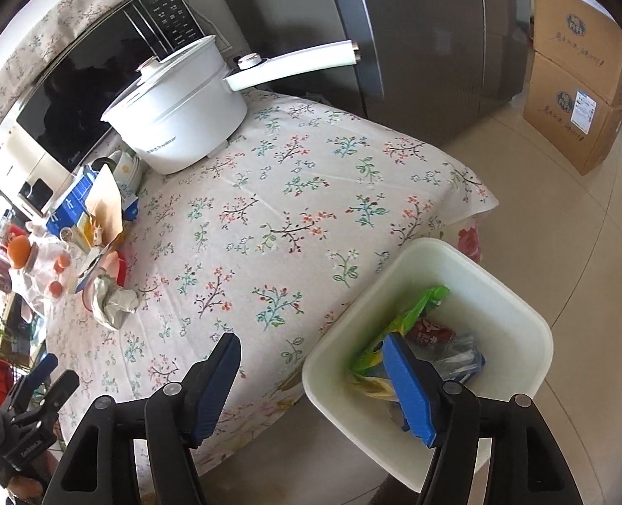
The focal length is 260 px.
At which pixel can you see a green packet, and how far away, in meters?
[401,322], 0.300 meters

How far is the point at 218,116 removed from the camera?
35.7cm

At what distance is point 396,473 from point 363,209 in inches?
10.45

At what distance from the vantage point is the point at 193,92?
0.300 metres

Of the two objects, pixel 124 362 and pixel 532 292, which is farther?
pixel 532 292

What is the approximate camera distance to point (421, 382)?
0.075 meters

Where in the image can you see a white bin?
[437,314]

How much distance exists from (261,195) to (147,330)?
0.737 feet

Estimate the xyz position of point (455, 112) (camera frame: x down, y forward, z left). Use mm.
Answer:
(-376, 541, -378)

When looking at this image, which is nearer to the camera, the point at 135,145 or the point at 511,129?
the point at 135,145

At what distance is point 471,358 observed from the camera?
1.068 feet

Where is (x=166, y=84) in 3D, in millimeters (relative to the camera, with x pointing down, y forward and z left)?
(-234, 262, 196)

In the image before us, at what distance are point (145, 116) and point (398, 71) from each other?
429mm

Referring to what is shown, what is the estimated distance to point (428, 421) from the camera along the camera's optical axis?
2.36 inches

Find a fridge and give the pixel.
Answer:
(430, 35)

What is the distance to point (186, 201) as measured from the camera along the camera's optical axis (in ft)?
1.185

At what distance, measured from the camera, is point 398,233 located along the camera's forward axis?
0.770ft

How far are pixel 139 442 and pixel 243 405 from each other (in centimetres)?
16.7

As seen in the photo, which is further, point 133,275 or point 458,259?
point 133,275

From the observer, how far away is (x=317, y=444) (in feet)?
1.359
